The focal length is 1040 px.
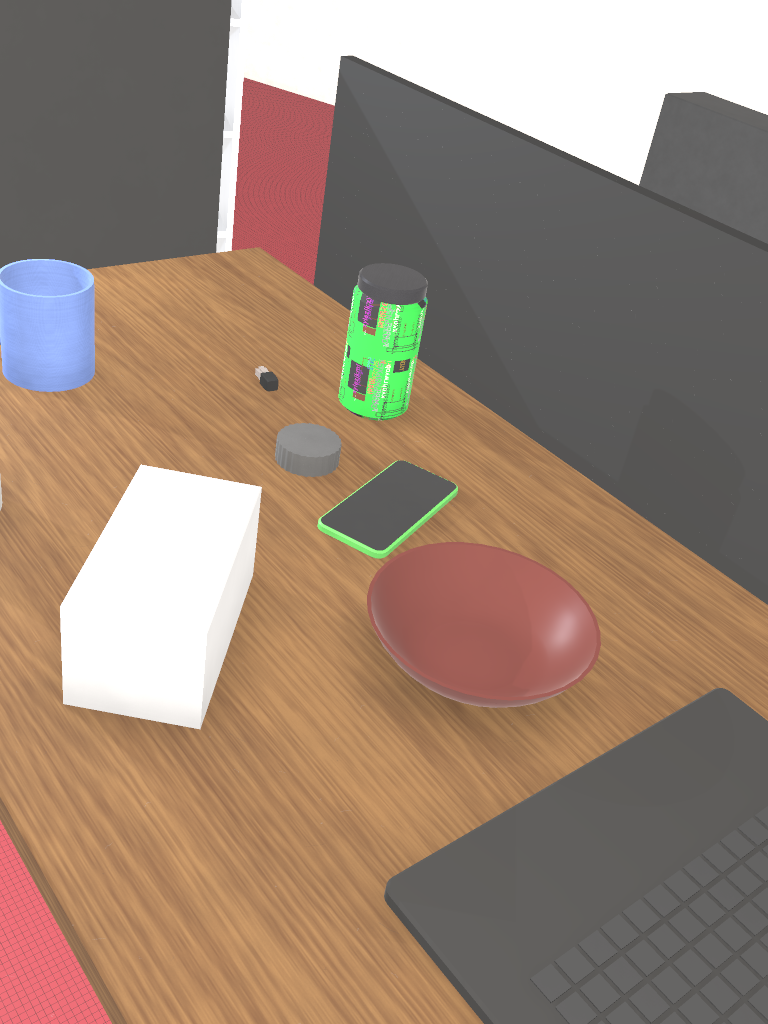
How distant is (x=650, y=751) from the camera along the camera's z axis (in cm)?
71.6

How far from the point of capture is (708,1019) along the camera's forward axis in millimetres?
558

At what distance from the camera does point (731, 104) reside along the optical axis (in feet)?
11.653

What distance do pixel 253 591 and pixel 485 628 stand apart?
18.2 cm

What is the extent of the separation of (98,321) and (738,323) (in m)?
0.663

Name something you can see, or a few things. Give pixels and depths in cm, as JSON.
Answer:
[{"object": "plug", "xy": [267, 379], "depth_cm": 106.2}, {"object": "phone", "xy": [388, 509], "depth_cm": 91.3}]

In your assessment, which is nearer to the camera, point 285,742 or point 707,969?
point 707,969

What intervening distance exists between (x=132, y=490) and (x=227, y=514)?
0.071m

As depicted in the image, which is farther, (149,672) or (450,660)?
(450,660)

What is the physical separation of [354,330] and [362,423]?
0.094 meters

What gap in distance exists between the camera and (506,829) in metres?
0.643

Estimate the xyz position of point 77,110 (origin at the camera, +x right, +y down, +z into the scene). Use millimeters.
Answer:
(-371, -486, 1264)

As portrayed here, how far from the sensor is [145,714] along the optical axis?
683 millimetres

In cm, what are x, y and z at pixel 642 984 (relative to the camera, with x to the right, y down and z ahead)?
(14.1, 25.8, 57.0)

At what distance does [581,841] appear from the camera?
2.112 ft

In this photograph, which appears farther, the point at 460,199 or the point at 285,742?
the point at 460,199

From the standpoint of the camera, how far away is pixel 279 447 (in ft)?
3.120

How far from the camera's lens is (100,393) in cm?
101.6
